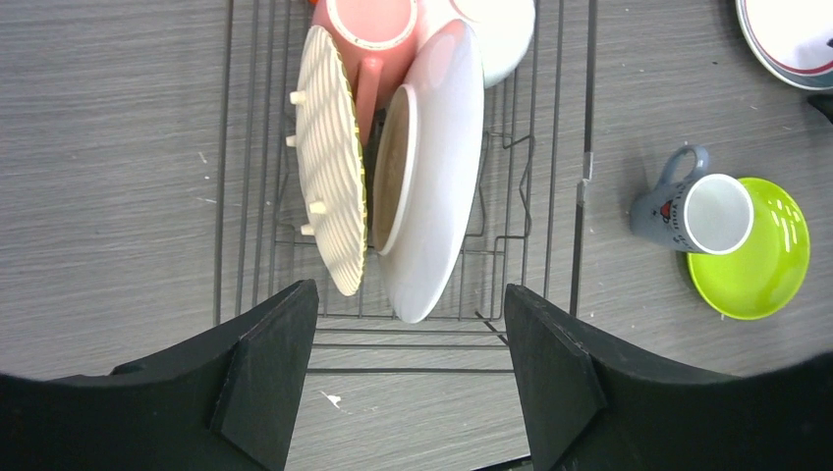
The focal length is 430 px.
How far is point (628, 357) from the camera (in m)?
0.080
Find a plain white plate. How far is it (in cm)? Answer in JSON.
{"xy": [437, 196], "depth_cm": 21.5}
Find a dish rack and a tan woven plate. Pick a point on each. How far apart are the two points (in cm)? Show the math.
Dish rack: pixel (550, 196), depth ≈ 42.3 cm
Tan woven plate: pixel (329, 177), depth ≈ 24.1 cm
Offset in the image plane ≈ 18.3 cm
Depth offset = 42.3 - 24.1 = 18.2 cm
Straight-line distance = √(offset in the image plane² + depth offset²) = √(18.3² + 18.2²) = 25.8 cm
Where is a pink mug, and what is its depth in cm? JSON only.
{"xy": [371, 26], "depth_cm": 26.6}
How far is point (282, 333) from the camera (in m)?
0.111
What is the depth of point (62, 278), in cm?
35.1
